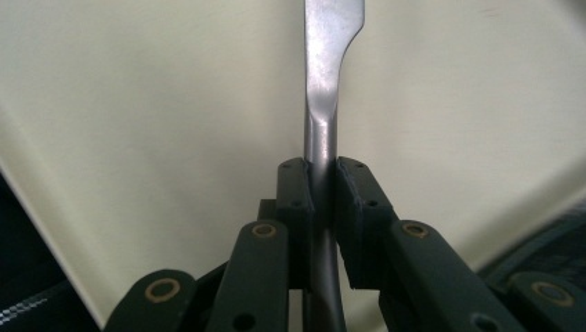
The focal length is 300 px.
> What's the distance between the spot at (154, 181) and the spot at (97, 150) in centimetres? Round it.
roughly 4 cm
> the spot at (554, 67) vs the spot at (49, 208), which is further away
the spot at (49, 208)
> How much extra distance from the camera does the spot at (97, 150) have compared with the spot at (503, 180) in centimetres? Round it.
roughly 3 cm
